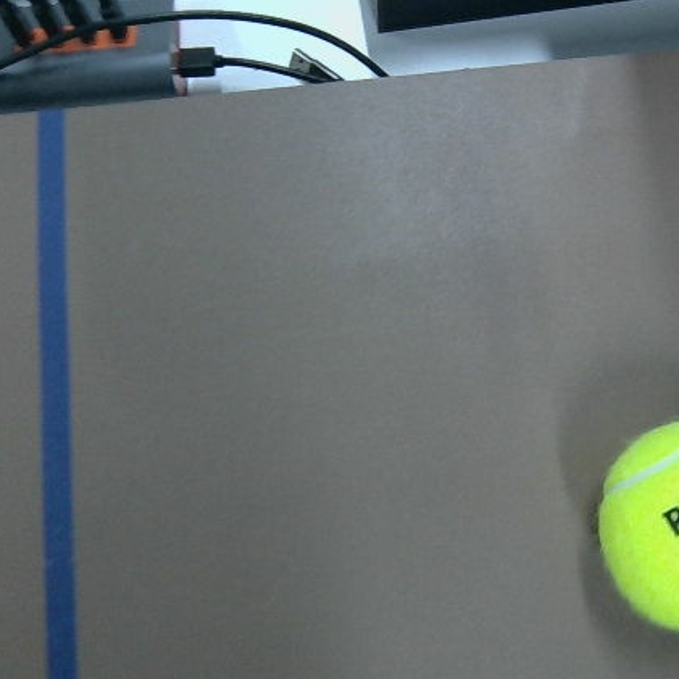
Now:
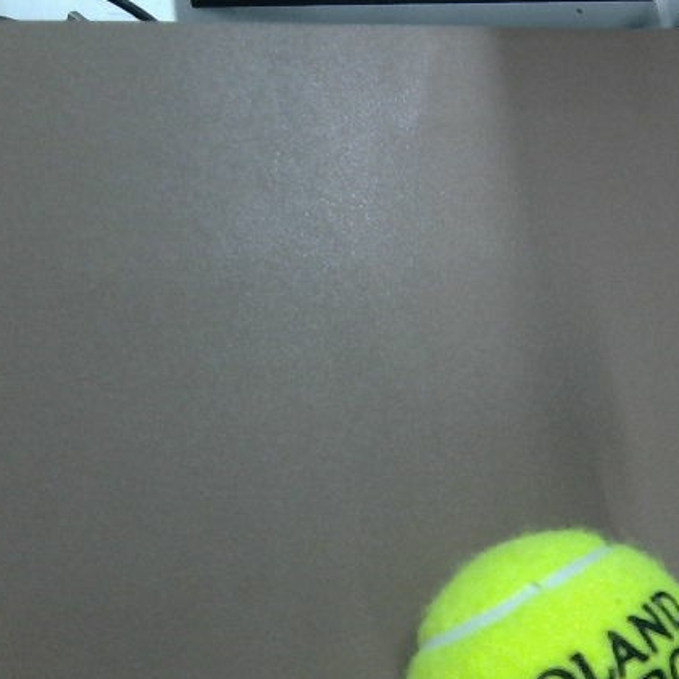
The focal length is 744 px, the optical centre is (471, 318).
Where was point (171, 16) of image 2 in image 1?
[364, 42]
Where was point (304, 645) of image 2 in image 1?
[524, 498]
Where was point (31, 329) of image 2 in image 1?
[335, 297]
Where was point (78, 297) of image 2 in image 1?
[361, 274]
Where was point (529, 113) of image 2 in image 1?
[659, 119]
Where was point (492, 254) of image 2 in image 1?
[636, 229]
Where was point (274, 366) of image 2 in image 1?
[491, 316]
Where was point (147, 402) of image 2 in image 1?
[412, 342]
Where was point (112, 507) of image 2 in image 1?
[397, 410]
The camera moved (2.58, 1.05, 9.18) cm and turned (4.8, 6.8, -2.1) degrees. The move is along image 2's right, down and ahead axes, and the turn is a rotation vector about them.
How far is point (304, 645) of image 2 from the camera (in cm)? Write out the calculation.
Match in image 1: (524, 498)
Lens distortion: small
With the camera's turn undone = (524, 498) rotated by (-4.8, -6.8, 2.1) degrees = (428, 566)
Disparity in x = 428 − 304 = 124 px
Pixels from centre = 428 − 471 = -43 px
Depth = (focal length × move right − pixels from centre × move ahead) / disparity = (744 × 2.58 − (-43) × 9.18) / 124 = (1919.52 − (-394.74)) / 124 = 2314.26 / 124 = 18.7 cm
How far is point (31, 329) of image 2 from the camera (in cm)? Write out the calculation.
Match in image 1: (335, 297)
Lens distortion: small
With the camera's turn undone = (335, 297) rotated by (-4.8, -6.8, 2.1) degrees = (241, 353)
Disparity in x = 241 − 31 = 210 px
Pixels from centre = 241 − 471 = -230 px
Depth = (focal length × move right − pixels from centre × move ahead) / disparity = (744 × 2.58 − (-230) × 9.18) / 210 = (1919.52 − (-2111.4)) / 210 = 4030.92 / 210 = 19.2 cm
